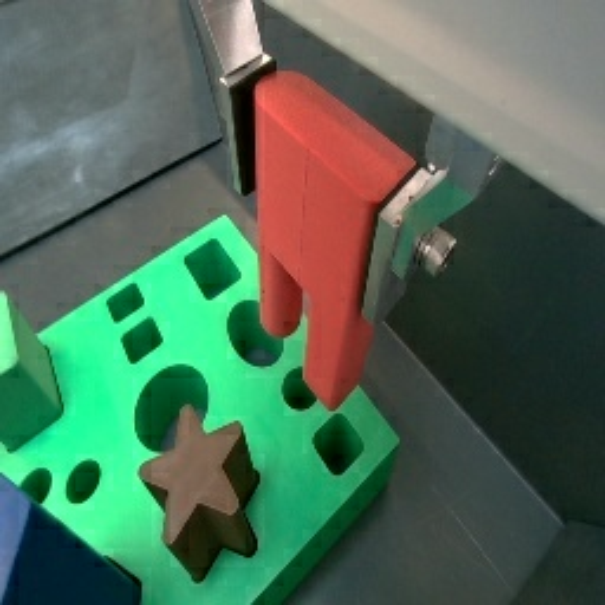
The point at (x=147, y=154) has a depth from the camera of 19.1 inches.
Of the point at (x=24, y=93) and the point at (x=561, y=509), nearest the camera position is the point at (x=561, y=509).
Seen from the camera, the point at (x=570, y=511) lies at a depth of 9.7 inches.
